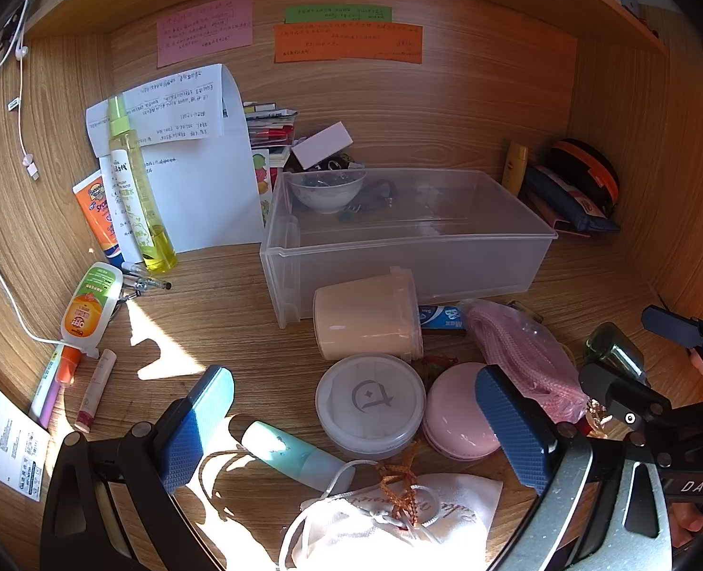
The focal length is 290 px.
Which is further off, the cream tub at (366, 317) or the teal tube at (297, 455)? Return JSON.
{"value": "cream tub"}
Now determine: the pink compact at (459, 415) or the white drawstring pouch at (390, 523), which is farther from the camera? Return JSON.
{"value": "pink compact"}
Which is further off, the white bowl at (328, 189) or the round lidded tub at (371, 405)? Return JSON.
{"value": "white bowl"}
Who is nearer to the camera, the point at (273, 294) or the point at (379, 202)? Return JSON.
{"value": "point at (273, 294)"}
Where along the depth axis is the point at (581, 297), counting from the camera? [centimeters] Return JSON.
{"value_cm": 26.0}
